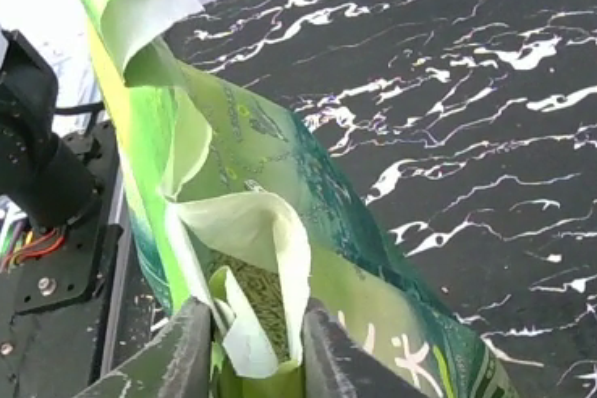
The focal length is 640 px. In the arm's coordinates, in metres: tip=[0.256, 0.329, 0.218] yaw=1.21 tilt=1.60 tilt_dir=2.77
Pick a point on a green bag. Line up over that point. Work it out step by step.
Green bag: pixel (249, 224)
Spot straight below the gripper: (257, 314)
Gap right in the picture: about 0.005 m
Gap up in the picture: about 0.013 m
Picture right, in the arm's axes = (cos(yaw), sin(yaw)) = (cos(1.21), sin(1.21)) = (0.353, 0.936)
Picture up, in the arm's axes = (-sin(yaw), cos(yaw)) = (-0.936, 0.353)
Move = gap right * picture right + gap up * picture up = 0.005 * (0.353, 0.936) + 0.013 * (-0.936, 0.353) = (-0.010, 0.009) m
Goal = tip + move = (0.256, 0.329) + (-0.010, 0.009) = (0.246, 0.338) m
Distance to move = sqrt((-0.010)^2 + 0.009^2) = 0.013 m
Lined up already (within 0.02 m)? 0.013 < 0.02, so yes
